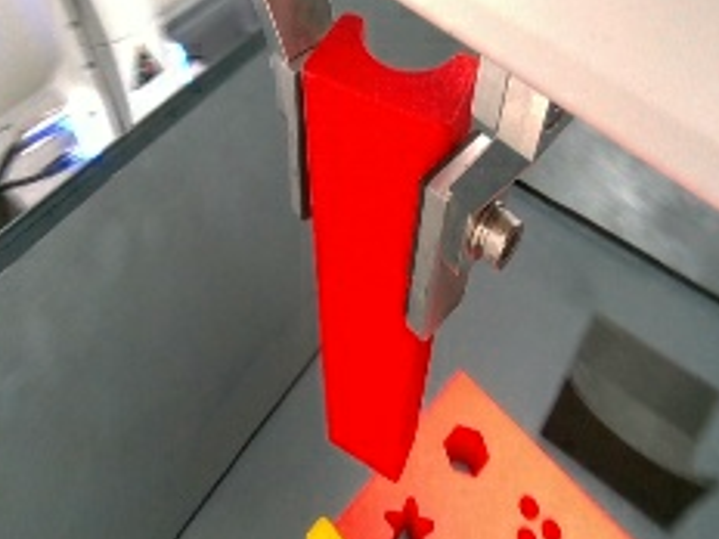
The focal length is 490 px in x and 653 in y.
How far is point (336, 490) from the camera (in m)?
0.438
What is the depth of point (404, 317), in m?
0.164
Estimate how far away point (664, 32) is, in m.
0.063
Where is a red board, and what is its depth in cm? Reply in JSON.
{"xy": [373, 131], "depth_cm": 13.5}
